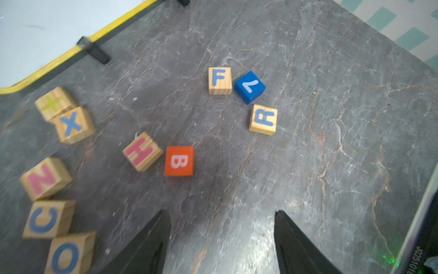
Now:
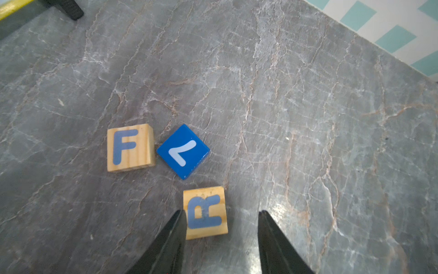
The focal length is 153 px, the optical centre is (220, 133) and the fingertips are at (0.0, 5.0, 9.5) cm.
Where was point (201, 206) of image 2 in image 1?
[263, 114]
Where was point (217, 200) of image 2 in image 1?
[272, 114]
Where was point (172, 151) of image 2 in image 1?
[244, 84]
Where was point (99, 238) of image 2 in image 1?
[199, 125]
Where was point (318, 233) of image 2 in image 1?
[329, 150]
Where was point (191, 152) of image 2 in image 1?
[255, 86]
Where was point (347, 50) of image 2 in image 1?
[367, 42]
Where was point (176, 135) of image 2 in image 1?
[246, 76]
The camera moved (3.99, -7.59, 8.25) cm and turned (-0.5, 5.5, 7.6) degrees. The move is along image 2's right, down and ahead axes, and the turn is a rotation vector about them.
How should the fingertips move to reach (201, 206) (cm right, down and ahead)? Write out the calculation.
In image 1: (263, 114)
Lens distortion: small, but non-square pixels can throw off triangulation
Depth by eye ≈ 10.8 cm
Right of the camera ≈ -1.4 cm
Down from the camera ≈ 4.9 cm
Offset = (right, down, depth) - fingertips = (-1.4, 4.9, 10.8) - (0.0, 5.0, 9.5) = (-1.4, -0.1, 1.3) cm
Between the fingers? maybe
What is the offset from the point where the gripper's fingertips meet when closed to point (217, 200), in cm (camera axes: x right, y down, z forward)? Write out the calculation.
In image 1: (272, 114)
Lens distortion: small
With the camera's turn undone = (272, 114) rotated by (0.5, -5.5, -7.6) degrees = (253, 108)
Shift in y = 108 - 200 = -92 px
Pixels from centre = 108 - 133 = -25 px
Depth = (focal length · move down - pixels from centre · move ahead) / shift = (153 · (-7.59) - (-25) · 8.25) / (-92) = (-1161.27 - (-206.25)) / (-92) = -955.02 / (-92) = 10.4 cm
Right of the camera ≈ -0.3 cm
Down from the camera ≈ 4.3 cm
Offset = (right, down, depth) - fingertips = (-0.3, 4.3, 10.4) - (0.0, 5.0, 9.5) = (-0.3, -0.7, 0.9) cm
Between the fingers? maybe
